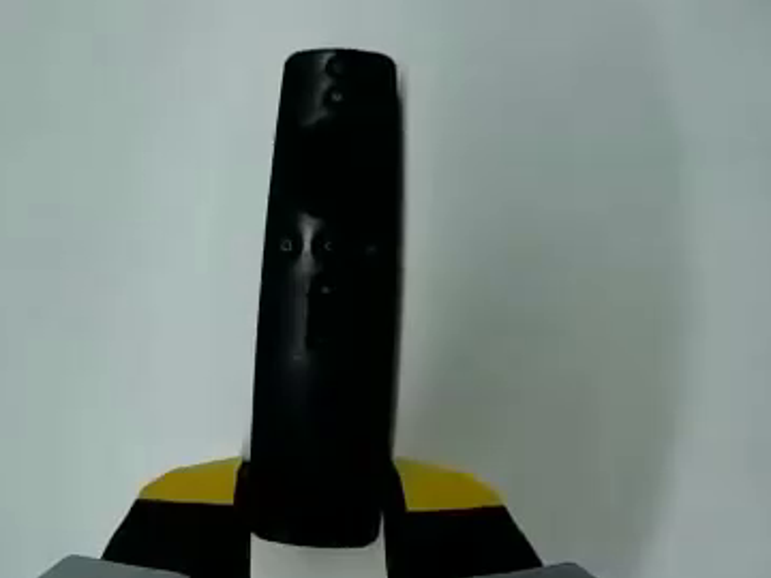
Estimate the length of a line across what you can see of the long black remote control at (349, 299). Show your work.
Physical size ≈ 4.0 cm
Edge pixels: (261, 291), (399, 305)
Apparent size = √((399 − 261)² + (305 − 291)²) = 139 px
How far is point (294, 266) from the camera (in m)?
0.13
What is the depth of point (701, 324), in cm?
13.6
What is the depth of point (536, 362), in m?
0.14
